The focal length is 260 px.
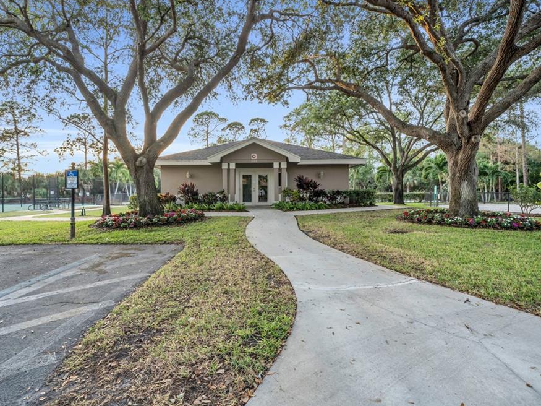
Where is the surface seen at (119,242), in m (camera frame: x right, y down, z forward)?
(-3.99, 1.05, 6.60)

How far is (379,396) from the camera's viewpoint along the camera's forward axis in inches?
69.4

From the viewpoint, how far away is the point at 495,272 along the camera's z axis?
429cm

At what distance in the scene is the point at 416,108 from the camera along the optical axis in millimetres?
18768

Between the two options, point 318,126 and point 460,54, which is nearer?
point 460,54

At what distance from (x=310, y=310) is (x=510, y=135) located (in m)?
29.7

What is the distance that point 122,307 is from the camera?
2993 millimetres

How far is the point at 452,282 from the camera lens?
12.7ft

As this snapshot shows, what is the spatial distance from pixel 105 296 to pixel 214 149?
16.2 m

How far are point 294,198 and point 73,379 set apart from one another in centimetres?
1343

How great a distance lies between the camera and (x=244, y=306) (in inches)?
120

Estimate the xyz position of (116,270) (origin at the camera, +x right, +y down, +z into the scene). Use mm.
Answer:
(-2735, 1196, 4438)

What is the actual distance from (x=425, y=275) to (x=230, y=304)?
311 centimetres

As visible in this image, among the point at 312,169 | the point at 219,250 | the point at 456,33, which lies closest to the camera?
the point at 219,250

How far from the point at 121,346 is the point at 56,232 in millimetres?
7997

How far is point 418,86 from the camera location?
1467cm

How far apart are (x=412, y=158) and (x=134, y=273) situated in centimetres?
2104

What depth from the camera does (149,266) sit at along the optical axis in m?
4.69

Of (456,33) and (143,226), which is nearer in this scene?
(143,226)

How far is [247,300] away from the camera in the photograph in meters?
3.19

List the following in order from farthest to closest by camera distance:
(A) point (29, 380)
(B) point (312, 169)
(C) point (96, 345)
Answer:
(B) point (312, 169)
(C) point (96, 345)
(A) point (29, 380)

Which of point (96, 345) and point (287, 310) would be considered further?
point (287, 310)

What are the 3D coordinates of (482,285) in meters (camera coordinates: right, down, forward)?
(2.93, 1.14, 3.78)
